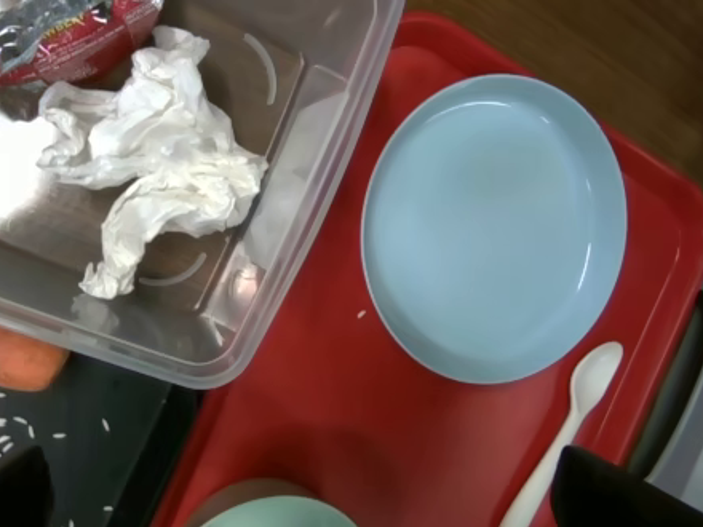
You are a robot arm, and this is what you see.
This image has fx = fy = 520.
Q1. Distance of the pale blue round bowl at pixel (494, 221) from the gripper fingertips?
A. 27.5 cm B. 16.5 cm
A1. A.

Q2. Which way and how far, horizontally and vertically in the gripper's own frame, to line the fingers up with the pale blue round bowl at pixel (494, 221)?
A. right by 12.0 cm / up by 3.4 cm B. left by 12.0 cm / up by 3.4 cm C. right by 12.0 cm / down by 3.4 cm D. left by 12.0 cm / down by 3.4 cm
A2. C.

